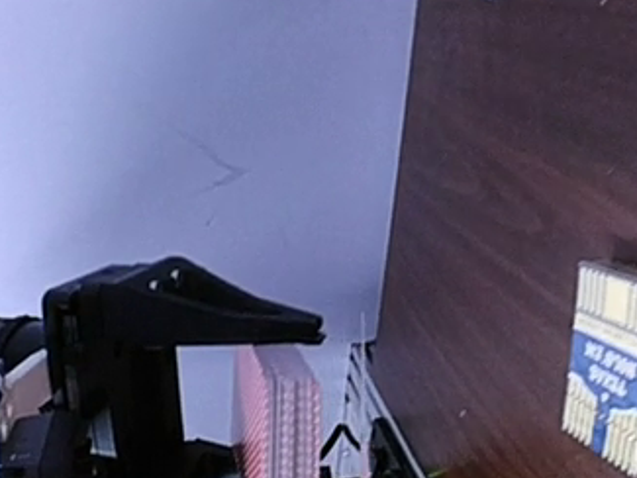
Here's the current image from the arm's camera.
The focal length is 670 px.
**depth from camera for the spot at pixel x=408, y=18**
The depth is 61.9 centimetres.

**closer to camera: the spot at pixel x=381, y=461 or the spot at pixel x=604, y=42?**
The spot at pixel x=604, y=42 is in front.

**Need depth of the spot at pixel x=206, y=265 from the camera.**
Around 69.3 centimetres.

**the spot at pixel x=42, y=249 or the spot at pixel x=557, y=412 nearer to camera**
That's the spot at pixel x=557, y=412.

**From the viewpoint of this shot, is the spot at pixel x=340, y=179 under 40 centimetres away? (Y/N)**
N

